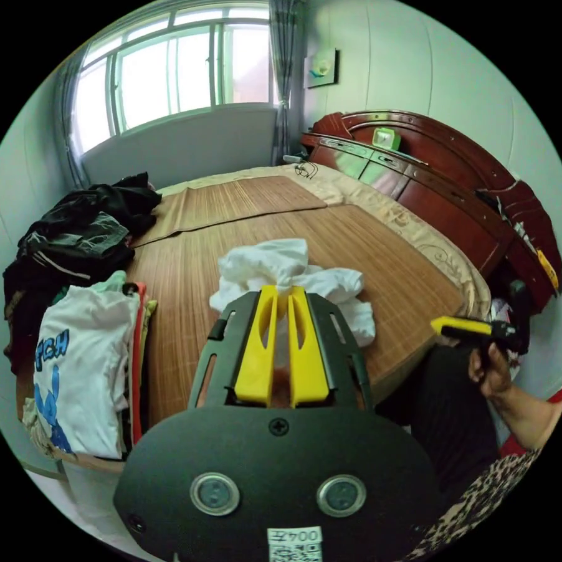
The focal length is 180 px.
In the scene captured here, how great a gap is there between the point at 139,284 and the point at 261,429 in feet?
1.779

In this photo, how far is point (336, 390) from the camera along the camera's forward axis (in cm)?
6.0

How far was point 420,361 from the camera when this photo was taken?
358mm

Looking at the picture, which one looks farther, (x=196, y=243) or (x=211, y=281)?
(x=196, y=243)

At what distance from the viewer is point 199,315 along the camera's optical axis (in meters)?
0.418

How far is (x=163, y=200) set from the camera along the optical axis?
3.277ft

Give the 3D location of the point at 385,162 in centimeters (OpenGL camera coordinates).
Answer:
(68.4, 78.2, -87.9)

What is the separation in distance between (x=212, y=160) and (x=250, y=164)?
1.531 feet

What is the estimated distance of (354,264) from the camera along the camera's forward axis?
1.877 feet

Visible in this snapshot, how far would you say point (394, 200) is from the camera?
33.32 inches

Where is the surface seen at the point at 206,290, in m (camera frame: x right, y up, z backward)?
(-0.213, -0.026, -0.475)

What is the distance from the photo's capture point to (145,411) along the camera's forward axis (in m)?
0.239

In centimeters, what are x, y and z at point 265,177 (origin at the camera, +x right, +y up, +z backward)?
(-11.8, 82.7, -126.4)

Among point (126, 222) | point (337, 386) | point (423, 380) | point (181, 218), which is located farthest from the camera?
point (181, 218)

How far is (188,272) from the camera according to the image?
0.526 meters

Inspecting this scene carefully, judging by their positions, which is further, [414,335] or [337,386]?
[414,335]

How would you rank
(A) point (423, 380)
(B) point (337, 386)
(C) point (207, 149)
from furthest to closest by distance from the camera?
(C) point (207, 149), (A) point (423, 380), (B) point (337, 386)

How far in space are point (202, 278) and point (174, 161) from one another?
1.997m

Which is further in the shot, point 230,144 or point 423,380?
point 230,144

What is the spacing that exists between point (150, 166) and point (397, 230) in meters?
2.476

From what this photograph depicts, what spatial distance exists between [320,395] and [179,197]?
1.325m

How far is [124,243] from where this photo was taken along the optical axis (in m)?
0.566

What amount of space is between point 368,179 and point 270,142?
1.494 metres
